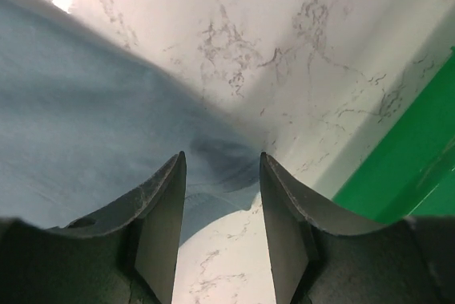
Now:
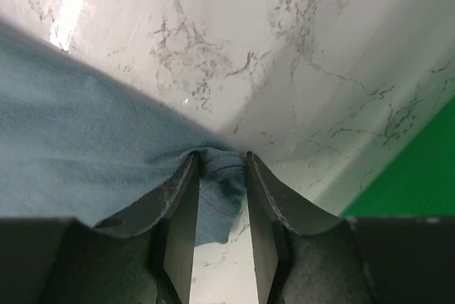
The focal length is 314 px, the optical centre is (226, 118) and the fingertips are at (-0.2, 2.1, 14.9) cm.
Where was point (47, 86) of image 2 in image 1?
[113, 76]
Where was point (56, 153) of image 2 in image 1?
[111, 133]
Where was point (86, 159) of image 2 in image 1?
[137, 138]
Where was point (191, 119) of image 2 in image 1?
[226, 103]
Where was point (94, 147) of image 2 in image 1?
[143, 127]
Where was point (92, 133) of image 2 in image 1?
[143, 115]
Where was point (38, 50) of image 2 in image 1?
[107, 46]
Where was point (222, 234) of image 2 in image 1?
[247, 203]
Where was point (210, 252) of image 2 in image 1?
[233, 223]
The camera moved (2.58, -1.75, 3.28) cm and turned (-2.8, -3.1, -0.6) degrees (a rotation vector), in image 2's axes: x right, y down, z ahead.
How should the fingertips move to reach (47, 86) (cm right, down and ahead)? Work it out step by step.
Same point in image 1: (113, 76)
Lens distortion: small
Without the rotation = (113, 76) rotated by (2.8, 3.1, 0.6) degrees = (132, 60)
Disparity in x = 132 - 47 = 85 px
Pixels from centre = 132 - 226 = -94 px
Depth = (focal length × move right - pixels from centre × move ahead) / disparity = (314 × 2.58 - (-94) × 3.28) / 85 = (810.12 - (-308.32)) / 85 = 1118.44 / 85 = 13.2 cm
Right of the camera = (x - centre x) × depth / focal length = (47 - 226) × 13.2 / 314 = -7.5 cm
Down from the camera = (y - centre y) × depth / focal length = (86 - 118) × 13.2 / 314 = -1.3 cm
From the fingertips = (right, down, depth) - fingertips = (-7.5, -1.3, 13.2) - (-0.2, 2.1, 14.9) = (-7.3, -3.4, -1.7) cm
Between the fingers? no
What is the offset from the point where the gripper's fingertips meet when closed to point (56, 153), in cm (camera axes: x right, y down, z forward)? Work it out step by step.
Same point in image 1: (111, 133)
Lens distortion: small
Without the rotation = (111, 133) rotated by (2.8, 3.1, 0.6) degrees = (130, 116)
Disparity in x = 130 - 56 = 74 px
Pixels from centre = 130 - 226 = -96 px
Depth = (focal length × move right - pixels from centre × move ahead) / disparity = (314 × 2.58 - (-96) × 3.28) / 74 = (810.12 - (-314.88)) / 74 = 1125 / 74 = 15.2 cm
Right of the camera = (x - centre x) × depth / focal length = (56 - 226) × 15.2 / 314 = -8.2 cm
Down from the camera = (y - centre y) × depth / focal length = (153 - 118) × 15.2 / 314 = 1.7 cm
From the fingertips = (right, down, depth) - fingertips = (-8.2, 1.7, 15.2) - (-0.2, 2.1, 14.9) = (-8.0, -0.4, 0.3) cm
Between the fingers? no
